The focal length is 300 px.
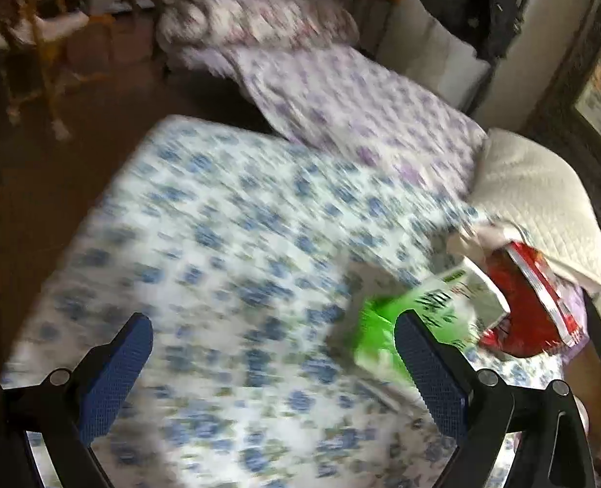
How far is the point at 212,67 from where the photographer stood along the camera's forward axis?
34.08 inches

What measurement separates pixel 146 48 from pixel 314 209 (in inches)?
80.01

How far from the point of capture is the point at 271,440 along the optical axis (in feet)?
0.470

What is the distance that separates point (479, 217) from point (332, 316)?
0.242 meters

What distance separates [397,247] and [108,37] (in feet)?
4.515

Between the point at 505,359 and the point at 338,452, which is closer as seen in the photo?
the point at 338,452

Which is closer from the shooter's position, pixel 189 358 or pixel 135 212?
pixel 189 358

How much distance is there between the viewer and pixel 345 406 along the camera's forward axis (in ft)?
0.539

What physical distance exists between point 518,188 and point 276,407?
68.6 cm

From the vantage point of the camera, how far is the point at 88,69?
1181 mm

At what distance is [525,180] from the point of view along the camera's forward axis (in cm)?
58.6

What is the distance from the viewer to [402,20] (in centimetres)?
119.9

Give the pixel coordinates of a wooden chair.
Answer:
[36, 37]

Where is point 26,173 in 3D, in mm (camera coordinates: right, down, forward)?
(-1001, -251, 729)

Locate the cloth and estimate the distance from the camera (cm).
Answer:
(225,259), 20.3 cm

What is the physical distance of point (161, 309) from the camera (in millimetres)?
170

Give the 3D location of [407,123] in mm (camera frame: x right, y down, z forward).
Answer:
(341, -369, 839)

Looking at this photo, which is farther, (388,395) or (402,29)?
(402,29)

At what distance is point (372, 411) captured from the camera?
16.6 cm

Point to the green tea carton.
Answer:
[433,308]
